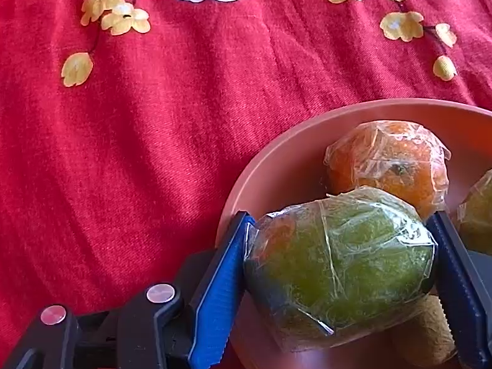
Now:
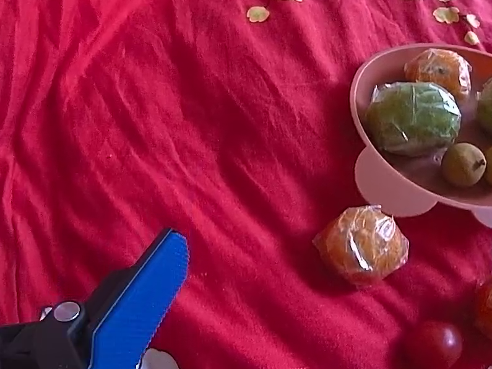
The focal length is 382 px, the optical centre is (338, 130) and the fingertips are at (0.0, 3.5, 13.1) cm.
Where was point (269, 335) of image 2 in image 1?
out of view
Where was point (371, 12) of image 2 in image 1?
[271, 34]
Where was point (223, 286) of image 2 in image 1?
out of view
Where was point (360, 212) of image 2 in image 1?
out of view
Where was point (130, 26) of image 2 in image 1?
out of view
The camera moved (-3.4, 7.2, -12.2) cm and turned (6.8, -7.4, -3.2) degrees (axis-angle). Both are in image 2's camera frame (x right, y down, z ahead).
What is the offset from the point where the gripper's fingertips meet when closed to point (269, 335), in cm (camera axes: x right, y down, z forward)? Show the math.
Match in image 1: out of view, so can't triangulate
Depth ≈ 14.8 cm
Right of the camera ≈ -3.0 cm
Down from the camera ≈ 9.0 cm
Offset = (right, down, depth) − fingertips = (-3.0, 9.0, 14.8) − (0.0, 3.5, 13.1) = (-3.0, 5.5, 1.7) cm
Between the fingers? no
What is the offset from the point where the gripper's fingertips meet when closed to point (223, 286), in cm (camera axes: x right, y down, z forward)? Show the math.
Match in image 1: out of view, so can't triangulate
Depth ≈ 15.6 cm
Right of the camera ≈ -5.2 cm
Down from the camera ≈ 7.0 cm
Offset = (right, down, depth) − fingertips = (-5.2, 7.0, 15.6) − (0.0, 3.5, 13.1) = (-5.2, 3.5, 2.5) cm
Between the fingers? no
